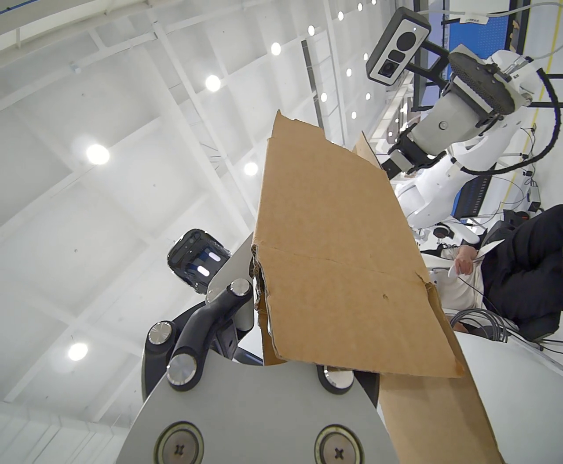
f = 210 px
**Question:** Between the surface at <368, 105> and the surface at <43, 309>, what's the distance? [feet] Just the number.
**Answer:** 28.4

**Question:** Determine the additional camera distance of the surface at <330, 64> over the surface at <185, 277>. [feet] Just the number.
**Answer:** 14.8

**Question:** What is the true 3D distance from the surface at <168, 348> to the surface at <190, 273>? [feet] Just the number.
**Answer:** 1.9

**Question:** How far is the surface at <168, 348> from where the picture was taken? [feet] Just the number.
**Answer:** 0.2

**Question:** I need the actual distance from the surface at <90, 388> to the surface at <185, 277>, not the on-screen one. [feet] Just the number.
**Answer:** 15.9

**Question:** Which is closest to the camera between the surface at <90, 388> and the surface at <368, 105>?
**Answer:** surface at <90, 388>

